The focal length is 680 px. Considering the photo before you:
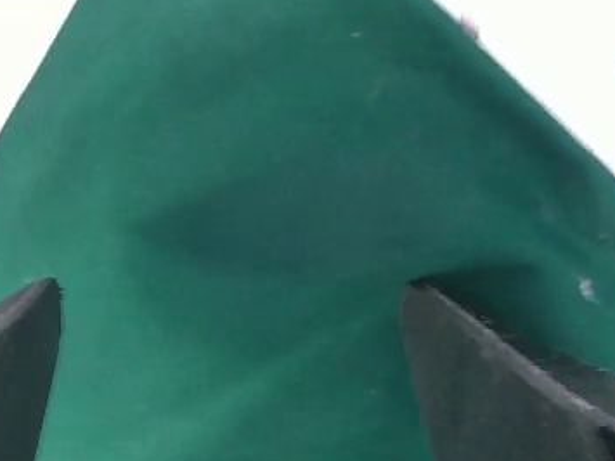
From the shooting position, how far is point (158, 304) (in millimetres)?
163

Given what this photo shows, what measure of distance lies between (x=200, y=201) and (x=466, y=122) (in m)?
0.06

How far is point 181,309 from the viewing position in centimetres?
16.3

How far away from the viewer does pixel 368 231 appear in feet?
0.48

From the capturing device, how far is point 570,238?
5.47 inches

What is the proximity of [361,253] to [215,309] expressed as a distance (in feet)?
0.12

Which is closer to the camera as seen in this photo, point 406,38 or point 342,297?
point 406,38

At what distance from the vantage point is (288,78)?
136mm

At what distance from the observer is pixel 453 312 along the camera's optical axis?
12.3cm

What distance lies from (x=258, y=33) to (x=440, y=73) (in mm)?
36

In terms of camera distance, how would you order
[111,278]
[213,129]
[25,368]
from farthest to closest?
[111,278]
[213,129]
[25,368]

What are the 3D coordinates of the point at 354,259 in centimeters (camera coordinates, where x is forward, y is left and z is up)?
(15.0, -1.0, -0.6)

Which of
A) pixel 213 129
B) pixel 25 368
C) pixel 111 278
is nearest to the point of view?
pixel 25 368

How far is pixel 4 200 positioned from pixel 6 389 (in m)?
0.07

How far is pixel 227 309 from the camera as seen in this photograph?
160 millimetres

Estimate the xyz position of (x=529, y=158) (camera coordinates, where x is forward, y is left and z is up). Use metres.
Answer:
(0.135, -0.042, 0.014)

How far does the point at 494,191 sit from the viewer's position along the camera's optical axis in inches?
5.43

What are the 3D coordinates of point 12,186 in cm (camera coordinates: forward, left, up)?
(16.2, 7.3, 1.1)

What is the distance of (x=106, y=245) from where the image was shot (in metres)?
0.16

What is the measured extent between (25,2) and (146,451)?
118 millimetres

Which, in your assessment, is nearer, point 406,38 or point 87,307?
point 406,38

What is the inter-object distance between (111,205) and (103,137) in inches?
0.63

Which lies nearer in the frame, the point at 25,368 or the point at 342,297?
the point at 25,368
